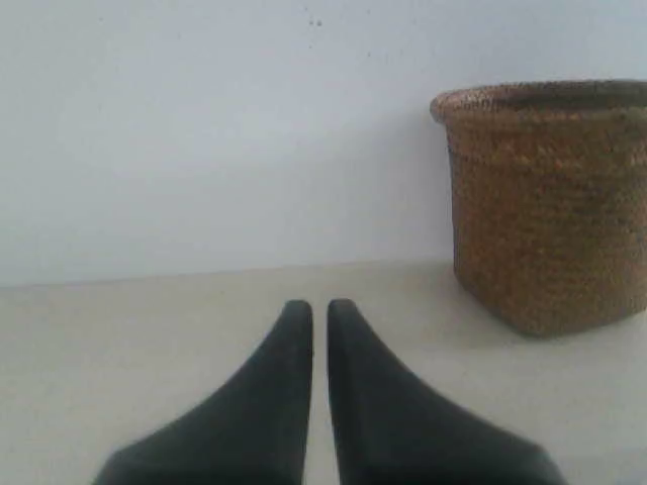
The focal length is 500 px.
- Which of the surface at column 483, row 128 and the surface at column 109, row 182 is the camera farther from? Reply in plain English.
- Of the surface at column 483, row 128 and the surface at column 109, row 182, the more remote from the camera is the surface at column 109, row 182.
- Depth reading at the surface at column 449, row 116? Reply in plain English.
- From where the picture was taken, the surface at column 449, row 116 is about 49.7 cm away.
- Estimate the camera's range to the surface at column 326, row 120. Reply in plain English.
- The scene depth at the surface at column 326, row 120 is 64.3 cm.
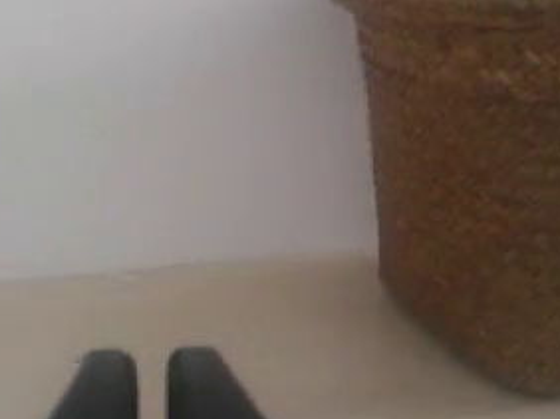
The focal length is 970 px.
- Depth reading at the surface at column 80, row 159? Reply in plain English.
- From where the picture was taken, the surface at column 80, row 159 is about 67.0 cm away.
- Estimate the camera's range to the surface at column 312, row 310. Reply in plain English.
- The scene depth at the surface at column 312, row 310 is 64.9 cm.
